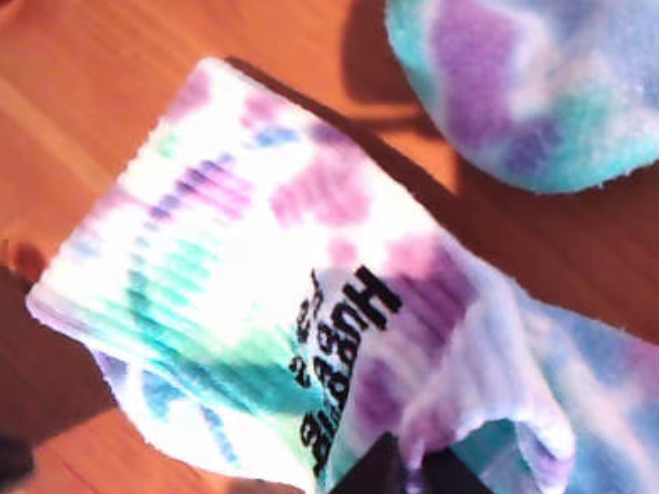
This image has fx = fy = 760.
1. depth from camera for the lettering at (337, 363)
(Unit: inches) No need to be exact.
Around 6 inches.
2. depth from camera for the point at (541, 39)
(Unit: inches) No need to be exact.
Around 6 inches.
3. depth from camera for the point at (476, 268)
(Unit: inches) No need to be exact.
Around 6 inches.
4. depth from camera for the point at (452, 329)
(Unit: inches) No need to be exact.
Around 5 inches.
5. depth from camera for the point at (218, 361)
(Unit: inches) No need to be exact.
Around 7 inches.
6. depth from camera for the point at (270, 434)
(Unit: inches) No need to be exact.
Around 7 inches.
